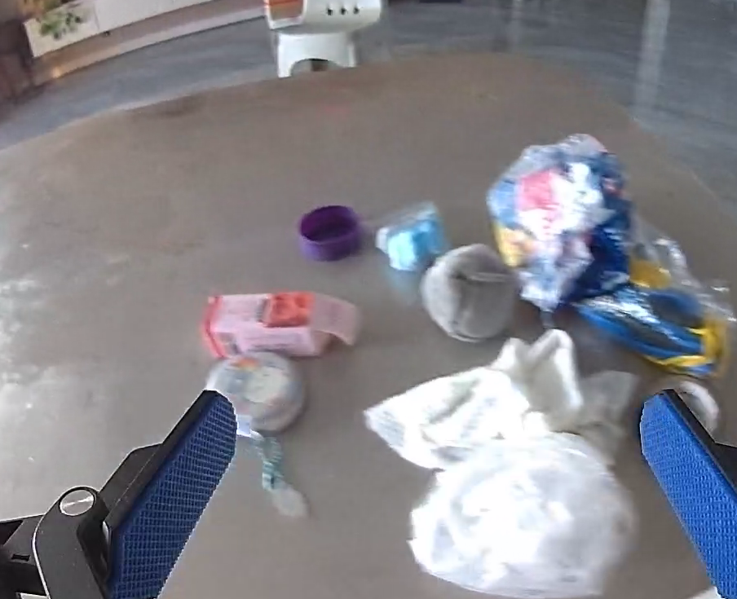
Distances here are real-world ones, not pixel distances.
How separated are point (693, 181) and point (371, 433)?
389 mm

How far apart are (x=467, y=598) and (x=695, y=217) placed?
363 millimetres

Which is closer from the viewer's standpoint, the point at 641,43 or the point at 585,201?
the point at 585,201

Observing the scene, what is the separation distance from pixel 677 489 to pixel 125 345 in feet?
1.15

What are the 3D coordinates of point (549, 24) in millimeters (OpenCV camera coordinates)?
(842, -1326, 2030)

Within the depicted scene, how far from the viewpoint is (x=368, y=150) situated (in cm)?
48.8

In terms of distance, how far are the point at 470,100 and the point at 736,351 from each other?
41.4 cm

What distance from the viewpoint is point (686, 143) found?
3.908ft

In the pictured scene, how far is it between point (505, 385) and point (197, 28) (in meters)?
2.79

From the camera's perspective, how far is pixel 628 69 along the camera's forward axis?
1.59 m

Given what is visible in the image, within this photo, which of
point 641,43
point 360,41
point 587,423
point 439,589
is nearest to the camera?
point 439,589

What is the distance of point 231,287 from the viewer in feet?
1.21

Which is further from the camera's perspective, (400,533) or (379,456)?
(379,456)

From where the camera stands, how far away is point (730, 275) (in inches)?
12.44

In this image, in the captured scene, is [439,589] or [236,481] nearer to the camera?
[439,589]

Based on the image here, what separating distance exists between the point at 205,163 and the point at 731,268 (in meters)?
0.52

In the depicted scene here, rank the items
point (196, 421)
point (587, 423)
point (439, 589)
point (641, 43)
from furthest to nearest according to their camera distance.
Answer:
point (641, 43) → point (587, 423) → point (439, 589) → point (196, 421)

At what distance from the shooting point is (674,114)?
1316 mm

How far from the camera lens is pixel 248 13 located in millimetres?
2342

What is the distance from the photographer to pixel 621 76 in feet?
5.07

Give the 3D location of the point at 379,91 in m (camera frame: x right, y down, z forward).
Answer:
(0.009, -0.259, 0.588)

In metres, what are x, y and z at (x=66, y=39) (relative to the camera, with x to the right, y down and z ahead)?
(-1.715, -1.347, 2.098)

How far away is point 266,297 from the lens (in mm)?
314
